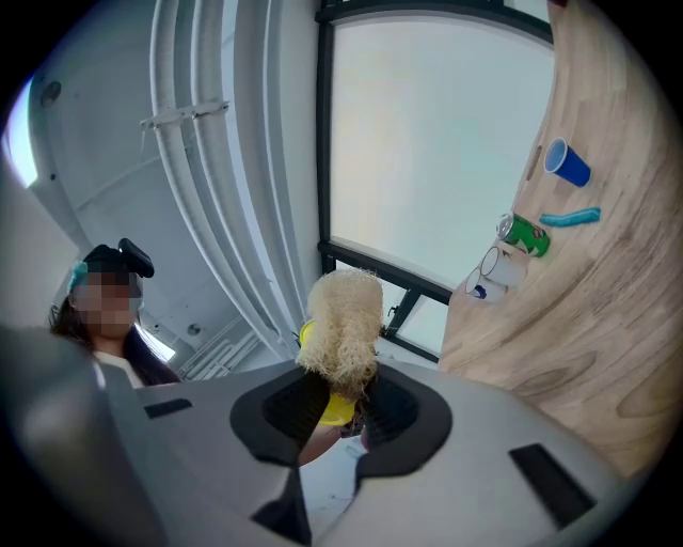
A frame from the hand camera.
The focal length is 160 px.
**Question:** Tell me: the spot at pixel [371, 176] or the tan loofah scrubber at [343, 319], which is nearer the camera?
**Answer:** Pretty sure it's the tan loofah scrubber at [343, 319].

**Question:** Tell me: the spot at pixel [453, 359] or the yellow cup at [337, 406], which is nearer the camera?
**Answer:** Pretty sure it's the yellow cup at [337, 406].

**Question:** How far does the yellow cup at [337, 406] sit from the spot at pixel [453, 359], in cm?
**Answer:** Around 53.7 cm.

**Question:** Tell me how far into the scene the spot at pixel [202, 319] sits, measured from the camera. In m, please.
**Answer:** Estimated at 1.911 m.

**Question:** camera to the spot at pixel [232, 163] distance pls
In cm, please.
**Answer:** The spot at pixel [232, 163] sits about 66.4 cm away.

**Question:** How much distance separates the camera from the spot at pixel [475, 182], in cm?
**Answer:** Depth: 60.3 cm.

